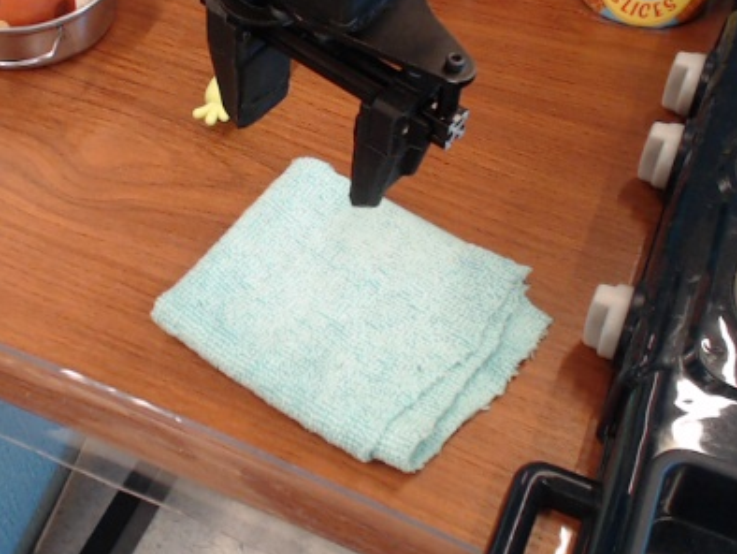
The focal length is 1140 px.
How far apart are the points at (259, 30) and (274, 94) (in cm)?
3.8
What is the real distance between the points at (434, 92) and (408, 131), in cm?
1.4
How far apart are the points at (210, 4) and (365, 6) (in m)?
0.056
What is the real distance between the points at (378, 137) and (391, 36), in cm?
3.1
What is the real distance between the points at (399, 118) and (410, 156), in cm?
4.5
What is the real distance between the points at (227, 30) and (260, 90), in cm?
3.6
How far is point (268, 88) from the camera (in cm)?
39.5
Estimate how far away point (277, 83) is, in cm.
39.8
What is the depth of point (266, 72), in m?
0.388
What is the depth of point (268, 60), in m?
0.385
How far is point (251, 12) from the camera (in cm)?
36.1
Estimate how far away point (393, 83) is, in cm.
33.5
